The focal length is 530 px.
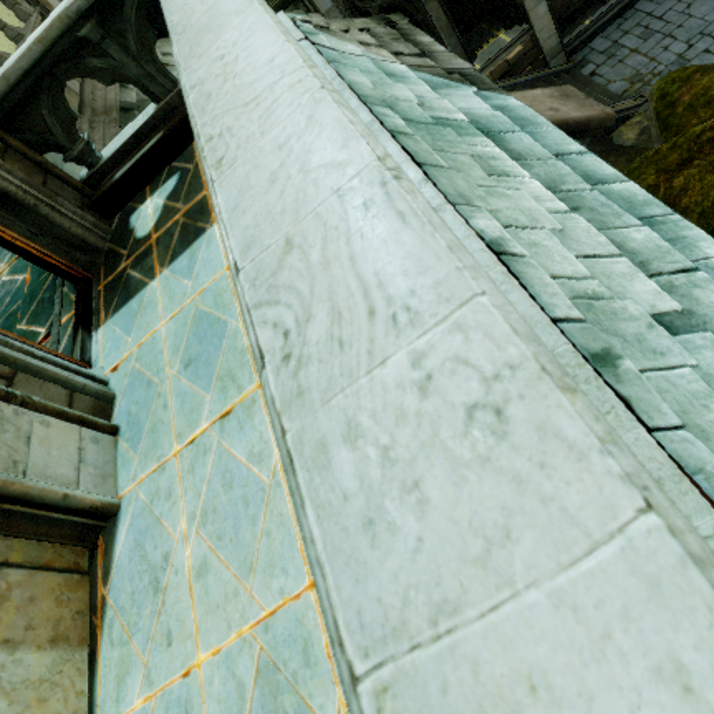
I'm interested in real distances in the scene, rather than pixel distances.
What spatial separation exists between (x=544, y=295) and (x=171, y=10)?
6.27 ft

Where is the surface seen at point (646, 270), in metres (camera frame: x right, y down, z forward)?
(1.50, -0.45, 2.63)

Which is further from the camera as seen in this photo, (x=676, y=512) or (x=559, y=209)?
(x=559, y=209)

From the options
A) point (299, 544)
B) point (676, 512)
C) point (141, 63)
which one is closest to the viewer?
point (676, 512)

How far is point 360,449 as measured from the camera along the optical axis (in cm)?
66

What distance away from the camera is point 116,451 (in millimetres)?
3285

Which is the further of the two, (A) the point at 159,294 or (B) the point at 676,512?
(A) the point at 159,294

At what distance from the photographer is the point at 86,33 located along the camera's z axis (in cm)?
393

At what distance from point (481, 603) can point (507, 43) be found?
22298 millimetres

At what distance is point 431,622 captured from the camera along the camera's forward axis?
54 centimetres

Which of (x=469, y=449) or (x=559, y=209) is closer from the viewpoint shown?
(x=469, y=449)

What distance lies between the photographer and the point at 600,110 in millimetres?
4491

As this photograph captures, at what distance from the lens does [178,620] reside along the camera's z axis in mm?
2484

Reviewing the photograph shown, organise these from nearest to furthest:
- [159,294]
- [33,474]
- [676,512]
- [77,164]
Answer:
[676,512] → [33,474] → [159,294] → [77,164]

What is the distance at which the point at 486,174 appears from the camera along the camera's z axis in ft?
9.93

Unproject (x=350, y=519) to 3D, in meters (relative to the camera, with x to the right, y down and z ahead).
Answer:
(-0.01, 0.18, 0.63)

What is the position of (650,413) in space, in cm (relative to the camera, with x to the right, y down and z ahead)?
(98, 18, 175)

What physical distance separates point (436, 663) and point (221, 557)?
2.15 m

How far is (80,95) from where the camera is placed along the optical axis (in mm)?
6400

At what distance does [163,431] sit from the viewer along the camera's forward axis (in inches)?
122

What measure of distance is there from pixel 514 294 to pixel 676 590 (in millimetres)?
1729

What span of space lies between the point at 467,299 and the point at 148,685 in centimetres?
250

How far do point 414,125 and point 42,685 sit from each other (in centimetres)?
348
